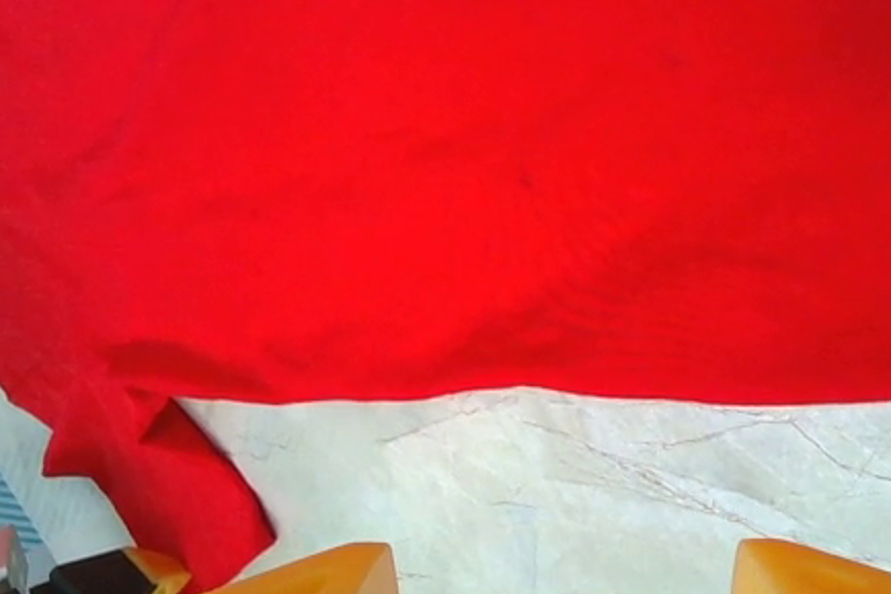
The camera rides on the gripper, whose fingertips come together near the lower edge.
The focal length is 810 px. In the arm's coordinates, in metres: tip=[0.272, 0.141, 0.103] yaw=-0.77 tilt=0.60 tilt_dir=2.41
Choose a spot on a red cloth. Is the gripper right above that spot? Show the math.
Red cloth: at (801, 91)
Spot straight below the gripper: (816, 276)
Gap right in the picture ≈ -0.007 m
Gap up in the picture ≈ 0.036 m
Picture right, in the arm's axes = (cos(yaw), sin(yaw)) = (cos(-0.77), sin(-0.77)) = (0.718, -0.696)
Picture up, in the arm's axes = (-sin(yaw), cos(yaw)) = (0.696, 0.718)
Move = gap right × picture right + gap up × picture up = -0.007 × (0.718, -0.696) + 0.036 × (0.696, 0.718) = (0.020, 0.031) m
New position = tip + move = (0.272, 0.141) + (0.020, 0.031) = (0.292, 0.172) m
Distance to move = √(0.020² + 0.031²) = 0.037 m
Lined up (within 0.02 m)? 0.037 ≥ 0.02, so no
